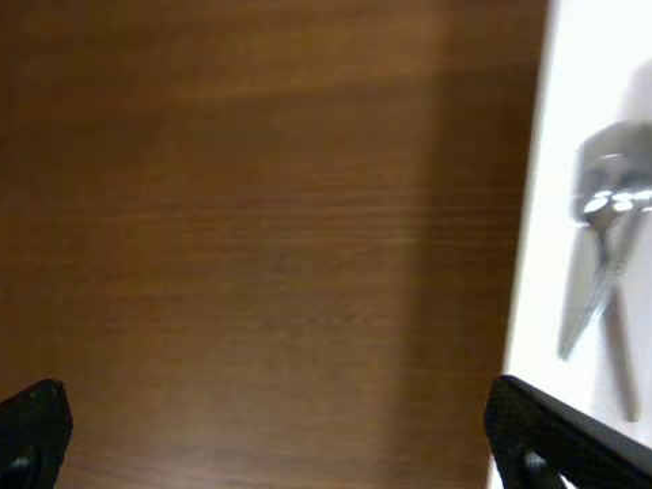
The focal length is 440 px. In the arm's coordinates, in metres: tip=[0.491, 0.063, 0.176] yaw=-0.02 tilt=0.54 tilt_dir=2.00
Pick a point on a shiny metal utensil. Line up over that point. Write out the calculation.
Shiny metal utensil: at (625, 175)
Where the gripper would land: (355, 309)
Error right in the picture: about 0.139 m
Error up in the picture: about 0.075 m
Picture right, in the arm's axes = (cos(yaw), sin(yaw)) = (cos(-0.02), sin(-0.02)) = (1.000, -0.020)
Picture up, in the arm's axes = (-sin(yaw), cos(yaw)) = (0.020, 1.000)
Move = error right * picture right + error up * picture up = 0.139 * (1.000, -0.020) + 0.075 * (0.020, 1.000) = (0.141, 0.072) m
New position = tip + move = (0.491, 0.063) + (0.141, 0.072) = (0.632, 0.135) m
Length of the move = sqrt(0.141^2 + 0.072^2) = 0.158 m
Lined up before moving (within 0.02 m)? 0.158 >= 0.02, so no
